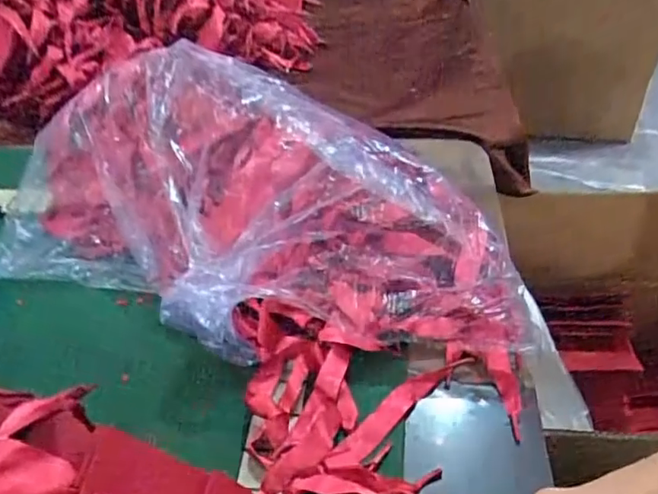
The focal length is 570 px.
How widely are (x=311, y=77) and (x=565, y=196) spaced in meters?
0.41

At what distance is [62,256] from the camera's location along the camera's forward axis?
0.59 metres

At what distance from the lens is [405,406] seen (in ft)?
1.47

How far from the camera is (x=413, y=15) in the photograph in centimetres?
96.0

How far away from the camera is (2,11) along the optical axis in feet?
2.72

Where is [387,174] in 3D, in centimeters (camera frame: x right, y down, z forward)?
(5.4, -6.3, 50.5)

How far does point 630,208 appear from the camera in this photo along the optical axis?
770mm

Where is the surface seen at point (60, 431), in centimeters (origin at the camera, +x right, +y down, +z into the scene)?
(-15.9, 11.2, 35.5)

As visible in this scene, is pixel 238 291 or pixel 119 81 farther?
pixel 119 81

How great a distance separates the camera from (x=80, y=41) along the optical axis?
0.86m

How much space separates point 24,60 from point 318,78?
15.16 inches

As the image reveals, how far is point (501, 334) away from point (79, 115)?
0.44 m

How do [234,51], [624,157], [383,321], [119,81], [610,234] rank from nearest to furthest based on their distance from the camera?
[383,321] → [119,81] → [610,234] → [234,51] → [624,157]

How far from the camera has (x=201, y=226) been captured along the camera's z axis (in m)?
0.50

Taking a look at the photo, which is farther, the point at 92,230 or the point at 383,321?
the point at 92,230

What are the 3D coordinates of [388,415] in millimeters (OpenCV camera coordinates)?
(48, 135, 443)

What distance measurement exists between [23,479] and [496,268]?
0.34 m

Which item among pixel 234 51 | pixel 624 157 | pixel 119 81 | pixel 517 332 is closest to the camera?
pixel 517 332

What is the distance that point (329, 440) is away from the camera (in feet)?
1.36

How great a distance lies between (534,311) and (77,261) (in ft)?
1.70

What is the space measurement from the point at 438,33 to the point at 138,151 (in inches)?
24.30

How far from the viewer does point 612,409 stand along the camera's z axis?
788 mm

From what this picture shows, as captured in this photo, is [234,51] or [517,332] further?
[234,51]
